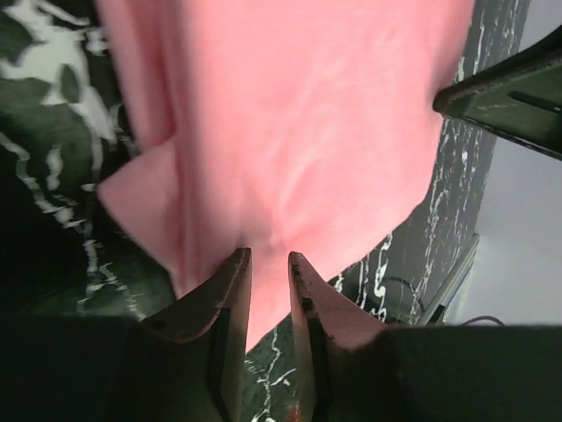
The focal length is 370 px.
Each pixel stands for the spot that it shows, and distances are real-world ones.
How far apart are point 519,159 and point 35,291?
2.377ft

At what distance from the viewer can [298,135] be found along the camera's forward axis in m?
0.144

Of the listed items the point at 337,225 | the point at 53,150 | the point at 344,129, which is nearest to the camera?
the point at 53,150

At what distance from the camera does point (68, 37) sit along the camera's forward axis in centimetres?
9.4

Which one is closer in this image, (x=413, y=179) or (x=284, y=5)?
(x=284, y=5)

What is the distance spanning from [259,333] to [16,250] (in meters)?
0.103

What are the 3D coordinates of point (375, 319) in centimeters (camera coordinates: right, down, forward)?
(2.0, 2.3, 8.0)

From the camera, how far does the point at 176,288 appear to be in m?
0.140

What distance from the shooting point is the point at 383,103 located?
18.7 centimetres

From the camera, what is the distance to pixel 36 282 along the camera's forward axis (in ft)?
0.348

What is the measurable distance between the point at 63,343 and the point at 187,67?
0.084m

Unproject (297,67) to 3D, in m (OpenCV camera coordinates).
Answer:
(0.006, -0.051, 0.132)

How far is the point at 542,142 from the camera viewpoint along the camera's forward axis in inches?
8.68

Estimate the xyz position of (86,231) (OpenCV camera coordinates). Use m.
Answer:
(-0.061, 0.007, 0.113)

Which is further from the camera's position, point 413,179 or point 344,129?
point 413,179

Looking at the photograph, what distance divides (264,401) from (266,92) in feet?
0.662

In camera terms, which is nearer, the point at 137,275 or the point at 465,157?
the point at 137,275

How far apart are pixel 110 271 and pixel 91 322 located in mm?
95

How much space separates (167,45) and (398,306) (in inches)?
15.93

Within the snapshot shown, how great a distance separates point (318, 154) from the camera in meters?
0.158

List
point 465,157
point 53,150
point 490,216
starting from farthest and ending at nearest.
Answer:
point 490,216 → point 465,157 → point 53,150

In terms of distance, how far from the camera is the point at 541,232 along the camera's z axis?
68.8 centimetres

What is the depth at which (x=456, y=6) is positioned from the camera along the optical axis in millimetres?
223
